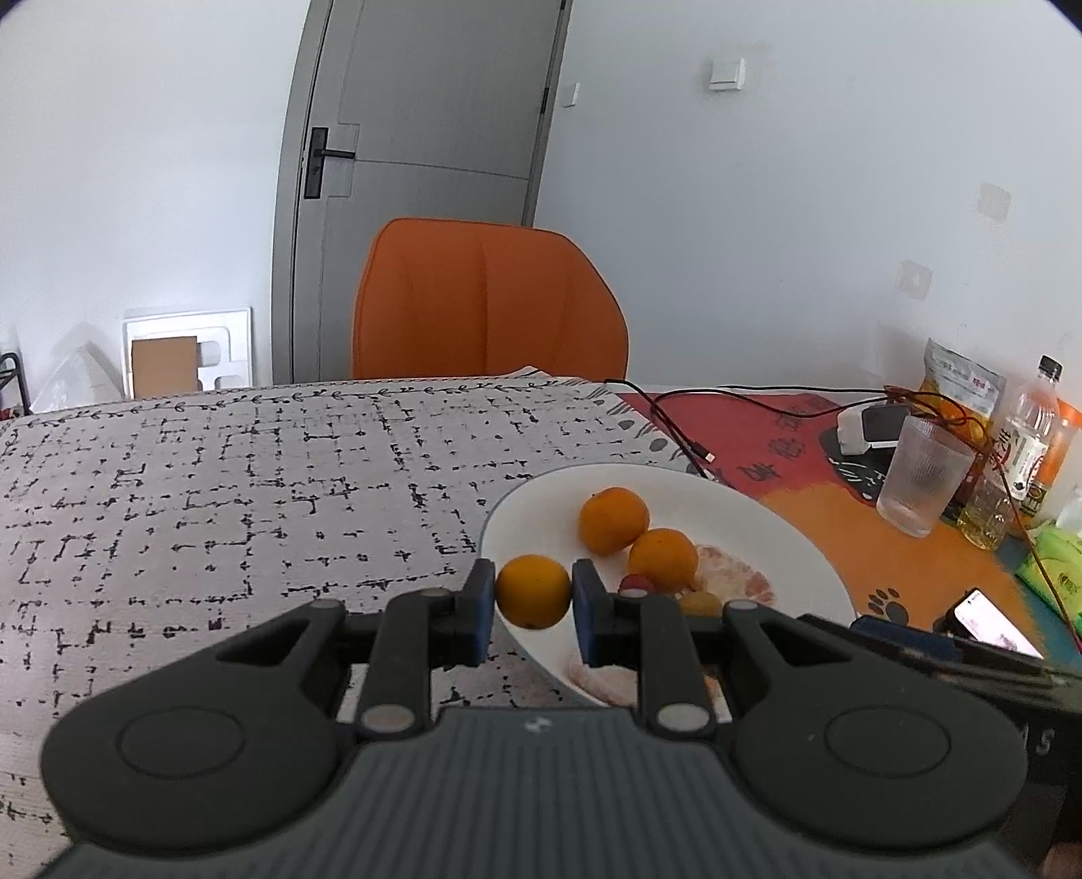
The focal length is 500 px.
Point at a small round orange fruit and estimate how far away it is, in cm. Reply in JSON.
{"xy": [614, 517], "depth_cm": 27.4}
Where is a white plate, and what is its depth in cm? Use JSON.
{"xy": [535, 517], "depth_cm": 27.5}
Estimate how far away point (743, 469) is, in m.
0.455
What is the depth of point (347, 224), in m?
1.388
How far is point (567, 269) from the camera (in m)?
0.822
